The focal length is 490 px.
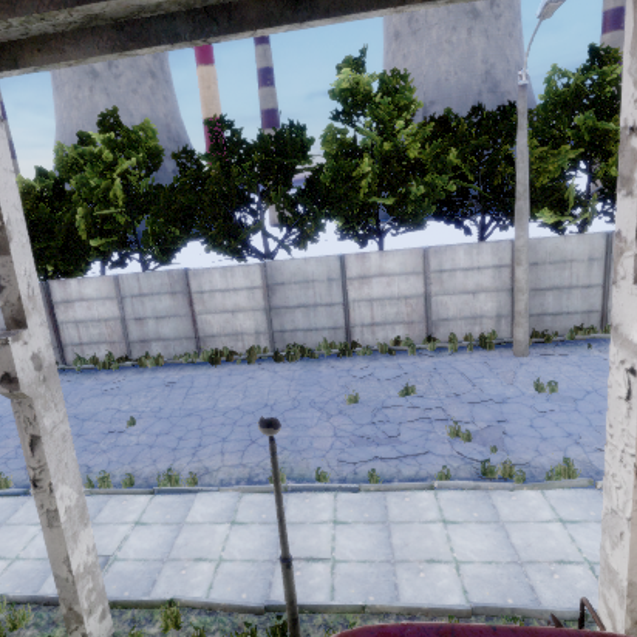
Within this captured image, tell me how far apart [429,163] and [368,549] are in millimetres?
17489

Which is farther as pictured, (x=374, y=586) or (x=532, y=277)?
(x=532, y=277)

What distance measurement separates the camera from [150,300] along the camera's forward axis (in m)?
19.4

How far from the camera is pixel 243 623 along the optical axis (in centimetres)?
738

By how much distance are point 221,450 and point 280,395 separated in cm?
357

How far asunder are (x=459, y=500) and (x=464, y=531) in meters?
0.92

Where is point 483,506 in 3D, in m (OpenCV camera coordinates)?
(3.07, 3.56, 9.77)

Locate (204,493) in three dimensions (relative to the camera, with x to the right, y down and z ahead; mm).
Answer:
(-2493, 3785, 10567)

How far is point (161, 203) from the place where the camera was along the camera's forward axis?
21.9m

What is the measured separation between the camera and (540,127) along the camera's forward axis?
67.6ft

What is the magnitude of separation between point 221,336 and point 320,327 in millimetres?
3984

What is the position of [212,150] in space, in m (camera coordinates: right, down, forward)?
(-4.57, -7.14, 20.59)

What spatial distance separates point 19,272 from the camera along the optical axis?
5.63 meters

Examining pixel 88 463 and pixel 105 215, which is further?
pixel 105 215

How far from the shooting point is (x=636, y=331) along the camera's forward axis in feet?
17.4

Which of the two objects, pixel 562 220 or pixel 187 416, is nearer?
pixel 187 416

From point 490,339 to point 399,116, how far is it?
923 cm

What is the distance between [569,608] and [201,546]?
5.91m

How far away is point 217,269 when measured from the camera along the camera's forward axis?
18.8m

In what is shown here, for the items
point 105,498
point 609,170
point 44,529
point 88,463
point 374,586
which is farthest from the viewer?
point 609,170

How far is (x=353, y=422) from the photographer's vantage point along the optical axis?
13480 mm

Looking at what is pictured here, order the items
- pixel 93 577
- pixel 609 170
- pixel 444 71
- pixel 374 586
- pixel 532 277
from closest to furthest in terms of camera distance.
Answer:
pixel 93 577 < pixel 374 586 < pixel 532 277 < pixel 609 170 < pixel 444 71

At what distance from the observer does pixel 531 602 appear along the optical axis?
7586 millimetres
